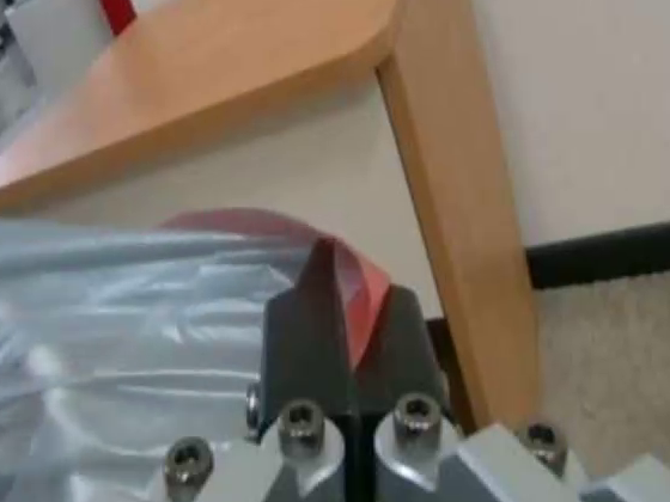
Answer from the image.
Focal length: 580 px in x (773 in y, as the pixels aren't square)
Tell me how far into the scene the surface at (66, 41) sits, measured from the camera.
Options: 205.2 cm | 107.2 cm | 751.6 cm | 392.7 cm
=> 107.2 cm
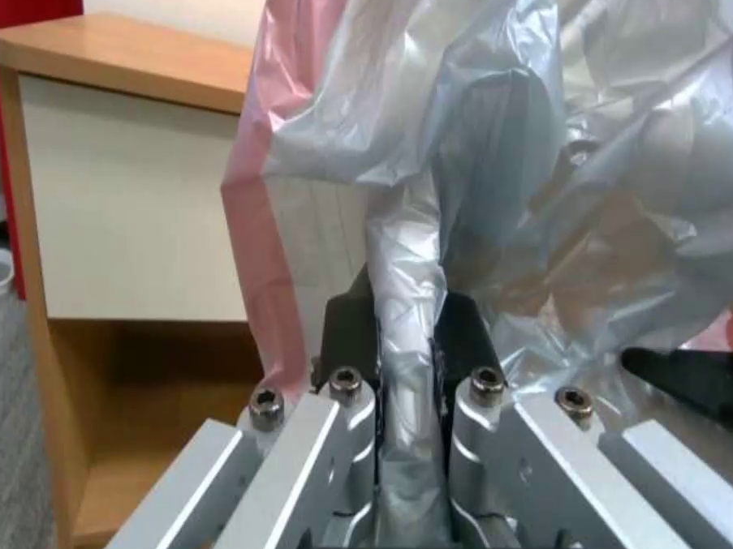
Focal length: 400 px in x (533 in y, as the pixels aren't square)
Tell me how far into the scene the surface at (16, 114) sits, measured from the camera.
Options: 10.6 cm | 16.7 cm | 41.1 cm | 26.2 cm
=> 26.2 cm
